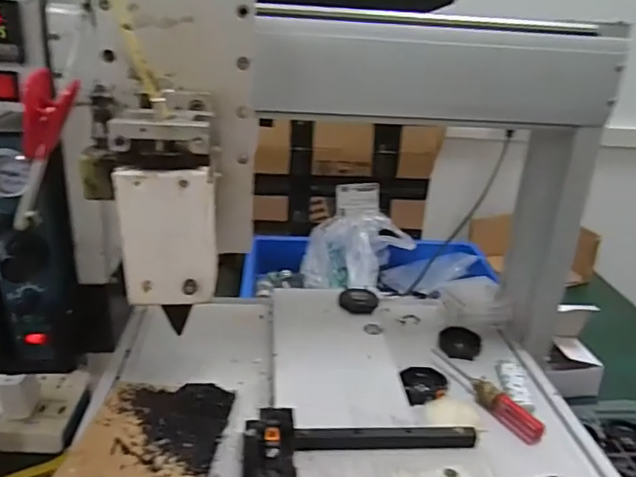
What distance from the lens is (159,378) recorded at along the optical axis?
21.77 inches

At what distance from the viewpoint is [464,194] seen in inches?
43.00

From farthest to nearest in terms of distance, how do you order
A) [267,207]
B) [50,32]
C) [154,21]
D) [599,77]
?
[267,207]
[599,77]
[50,32]
[154,21]

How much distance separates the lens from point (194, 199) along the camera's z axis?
346 millimetres

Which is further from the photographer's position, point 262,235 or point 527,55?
point 262,235

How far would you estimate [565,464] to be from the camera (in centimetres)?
46.6

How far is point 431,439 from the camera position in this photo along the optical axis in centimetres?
42.2

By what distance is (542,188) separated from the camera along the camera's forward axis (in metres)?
0.601

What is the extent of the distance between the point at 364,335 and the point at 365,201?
44.6 cm

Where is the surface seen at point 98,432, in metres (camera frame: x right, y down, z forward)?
(-0.184, 0.162, 0.464)

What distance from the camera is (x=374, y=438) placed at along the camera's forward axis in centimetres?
41.9

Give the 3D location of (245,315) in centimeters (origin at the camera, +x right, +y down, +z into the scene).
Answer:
(-8.9, 9.5, 68.4)

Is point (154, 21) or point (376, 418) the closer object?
point (154, 21)

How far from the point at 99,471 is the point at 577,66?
537 mm

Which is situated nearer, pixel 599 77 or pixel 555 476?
pixel 555 476

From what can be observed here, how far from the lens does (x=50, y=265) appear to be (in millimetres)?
531

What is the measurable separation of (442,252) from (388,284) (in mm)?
148

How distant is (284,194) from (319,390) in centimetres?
54.4

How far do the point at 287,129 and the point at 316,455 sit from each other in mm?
648

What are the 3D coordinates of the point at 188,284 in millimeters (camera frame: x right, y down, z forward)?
(-84, 30, 362)

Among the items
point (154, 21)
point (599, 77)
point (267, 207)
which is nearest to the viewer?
point (154, 21)

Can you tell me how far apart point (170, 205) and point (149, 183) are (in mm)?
18

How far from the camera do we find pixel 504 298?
67.6cm
